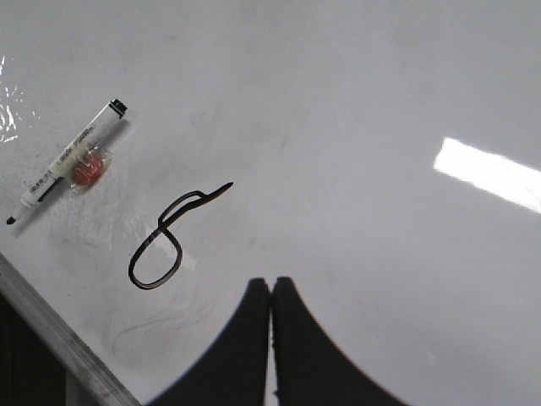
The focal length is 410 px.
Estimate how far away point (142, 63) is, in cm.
39.2
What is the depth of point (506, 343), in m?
0.232
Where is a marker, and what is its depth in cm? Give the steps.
Position in the image: (113, 112)
Endpoints: (7, 224), (121, 103)
Size in the image = sqrt((121 - 7)**2 + (224 - 103)**2) = 166 px
Actual size ~ 13.9 cm
Depth = focal length * actual size / size in the image = 410 * 13.9 / 166 = 34.3 cm
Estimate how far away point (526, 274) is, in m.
0.240
